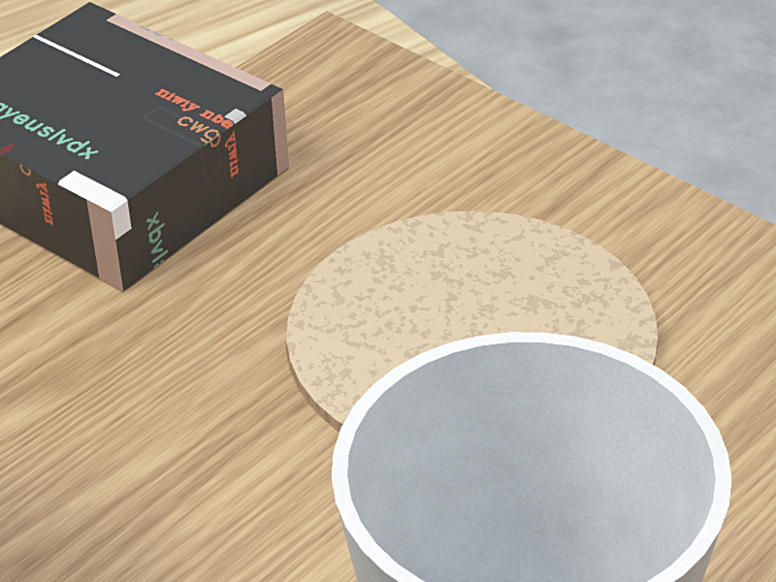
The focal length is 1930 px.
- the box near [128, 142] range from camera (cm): 55.5
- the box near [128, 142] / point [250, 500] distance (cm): 12.3
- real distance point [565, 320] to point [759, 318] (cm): 5.5
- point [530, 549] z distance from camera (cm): 43.6
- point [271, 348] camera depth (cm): 53.3
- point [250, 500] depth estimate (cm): 49.0
